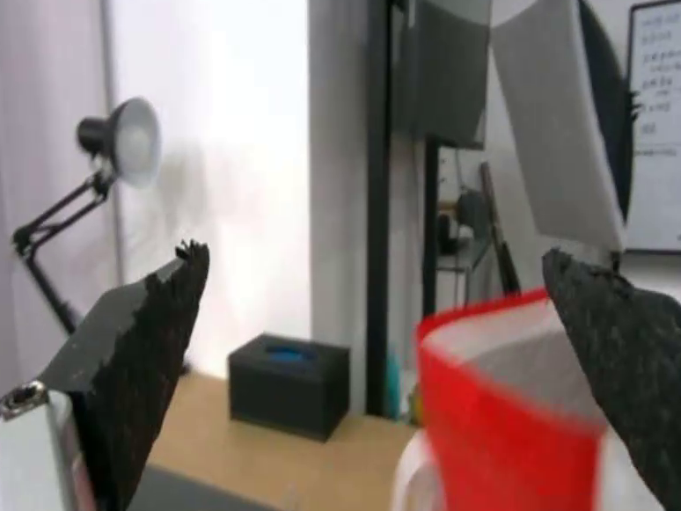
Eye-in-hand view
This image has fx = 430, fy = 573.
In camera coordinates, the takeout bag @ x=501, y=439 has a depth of 0.163 m.
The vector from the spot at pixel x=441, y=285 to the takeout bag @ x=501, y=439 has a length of 1.716 m.
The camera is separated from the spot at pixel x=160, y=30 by 0.940 m.
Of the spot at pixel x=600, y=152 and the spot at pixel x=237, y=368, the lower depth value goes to the spot at pixel x=237, y=368.
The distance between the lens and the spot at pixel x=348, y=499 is 0.609 m.
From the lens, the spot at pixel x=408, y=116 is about 0.851 m away.
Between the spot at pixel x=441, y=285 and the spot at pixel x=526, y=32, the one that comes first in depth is the spot at pixel x=526, y=32.
